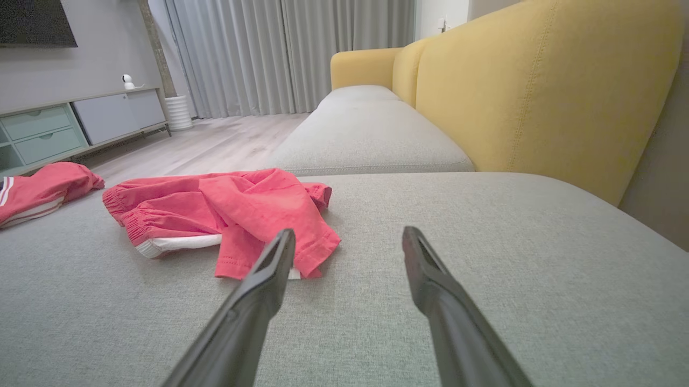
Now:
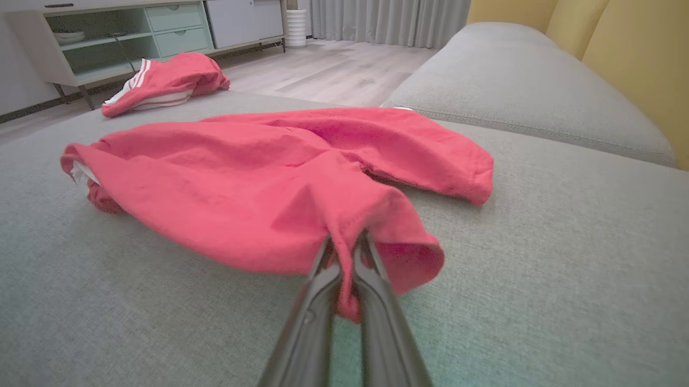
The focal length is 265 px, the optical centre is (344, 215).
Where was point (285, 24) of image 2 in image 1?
[165, 111]
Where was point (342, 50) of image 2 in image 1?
[230, 125]
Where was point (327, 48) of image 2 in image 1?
[215, 125]
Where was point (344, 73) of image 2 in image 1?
[235, 146]
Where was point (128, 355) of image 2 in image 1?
out of view
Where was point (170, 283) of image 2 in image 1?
[56, 359]
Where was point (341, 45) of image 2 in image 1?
[228, 122]
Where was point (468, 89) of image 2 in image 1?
[322, 147]
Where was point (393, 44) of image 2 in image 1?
[277, 114]
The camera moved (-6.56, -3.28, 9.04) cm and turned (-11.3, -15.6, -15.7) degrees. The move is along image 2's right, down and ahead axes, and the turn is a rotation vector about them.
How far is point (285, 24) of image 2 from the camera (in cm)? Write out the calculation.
Match in image 1: (165, 111)
Lens distortion: small
With the camera's turn undone = (165, 111) rotated by (11.3, 15.6, 15.7) degrees = (281, 27)
Disparity in x = 281 - 285 = -4 px, too small to triangulate
Depth ≈ 267.7 cm
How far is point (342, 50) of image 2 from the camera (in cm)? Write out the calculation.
Match in image 1: (230, 125)
Lens distortion: small
With the camera's turn undone = (230, 125) rotated by (11.3, 15.6, 15.7) degrees = (337, 51)
Disparity in x = 337 - 342 = -5 px, too small to triangulate
Depth ≈ 295.1 cm
